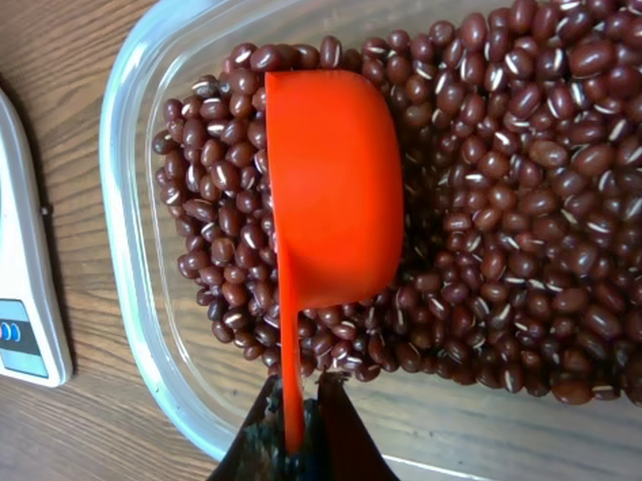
how far is the point at column 391, row 304 from the point at column 595, row 148 in real life
Report lengths in millimeters. Answer: Roughly 64 mm.
how far away is the point at column 22, row 69 from the camera in this shot
Report lengths in millimeters. Answer: The depth is 275 mm.
In this image, which is closer: the point at column 364, row 361 or the point at column 634, row 255? Answer: The point at column 634, row 255, I think.
Is the point at column 147, row 75 at a shallower depth than the point at column 60, row 30? Return a boolean. Answer: True
